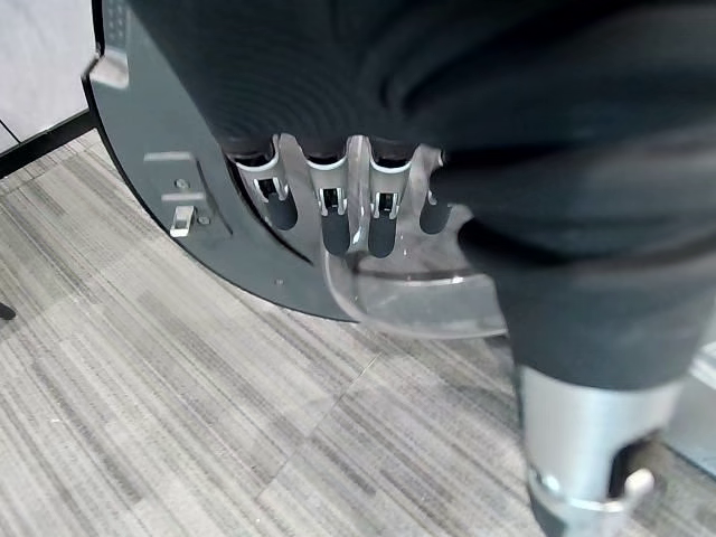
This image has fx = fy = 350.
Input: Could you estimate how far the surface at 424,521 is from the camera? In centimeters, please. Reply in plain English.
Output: The surface at 424,521 sits 43.6 centimeters from the camera.
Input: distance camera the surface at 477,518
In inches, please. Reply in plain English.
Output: The surface at 477,518 lies at roughly 17.3 inches from the camera.
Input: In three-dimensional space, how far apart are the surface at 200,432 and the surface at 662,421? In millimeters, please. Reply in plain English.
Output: The surface at 662,421 lies at a distance from the surface at 200,432 of about 541 millimeters.
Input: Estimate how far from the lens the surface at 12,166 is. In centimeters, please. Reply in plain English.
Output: The depth of the surface at 12,166 is 71.3 centimeters.
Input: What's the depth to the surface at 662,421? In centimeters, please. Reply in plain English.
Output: The depth of the surface at 662,421 is 7.4 centimeters.
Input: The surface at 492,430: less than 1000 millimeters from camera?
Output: Yes
